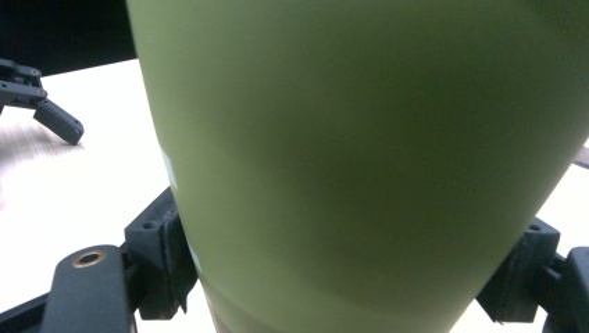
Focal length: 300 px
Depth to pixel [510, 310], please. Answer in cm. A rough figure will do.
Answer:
7 centimeters
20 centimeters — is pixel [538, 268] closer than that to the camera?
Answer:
yes
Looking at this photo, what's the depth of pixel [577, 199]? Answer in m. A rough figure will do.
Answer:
0.24 meters
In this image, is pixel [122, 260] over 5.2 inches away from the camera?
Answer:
no
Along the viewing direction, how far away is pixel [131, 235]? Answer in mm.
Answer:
64 millimeters
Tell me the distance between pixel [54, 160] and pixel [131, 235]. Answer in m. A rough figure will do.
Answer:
0.26 meters
